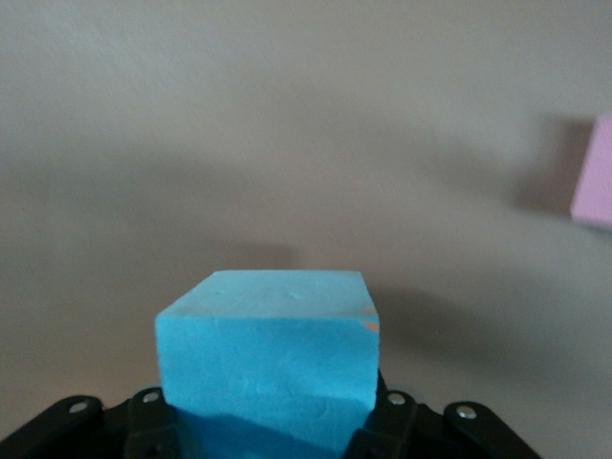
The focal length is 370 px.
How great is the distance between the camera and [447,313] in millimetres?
237

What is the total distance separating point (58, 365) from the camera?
251mm

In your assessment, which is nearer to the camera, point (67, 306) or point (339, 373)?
point (339, 373)

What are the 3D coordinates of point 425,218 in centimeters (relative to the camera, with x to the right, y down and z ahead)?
(7.1, -0.9, 22.7)

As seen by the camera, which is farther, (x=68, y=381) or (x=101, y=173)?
(x=68, y=381)

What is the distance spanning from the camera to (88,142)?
8.82 inches

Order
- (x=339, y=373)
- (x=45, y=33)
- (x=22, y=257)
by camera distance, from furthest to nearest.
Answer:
(x=22, y=257) → (x=45, y=33) → (x=339, y=373)

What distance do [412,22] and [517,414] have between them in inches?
10.19

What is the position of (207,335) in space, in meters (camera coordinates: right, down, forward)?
(-0.026, 0.026, 0.095)

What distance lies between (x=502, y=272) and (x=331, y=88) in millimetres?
154

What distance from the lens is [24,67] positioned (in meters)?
0.217

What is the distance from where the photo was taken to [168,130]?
0.726 feet

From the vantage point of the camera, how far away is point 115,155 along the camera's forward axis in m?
0.225

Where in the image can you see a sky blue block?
(269,367)

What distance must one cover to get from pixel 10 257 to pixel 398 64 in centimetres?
27.1

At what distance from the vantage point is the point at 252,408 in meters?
0.099

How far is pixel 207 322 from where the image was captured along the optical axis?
9.4 cm

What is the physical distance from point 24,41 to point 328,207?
20.2 cm
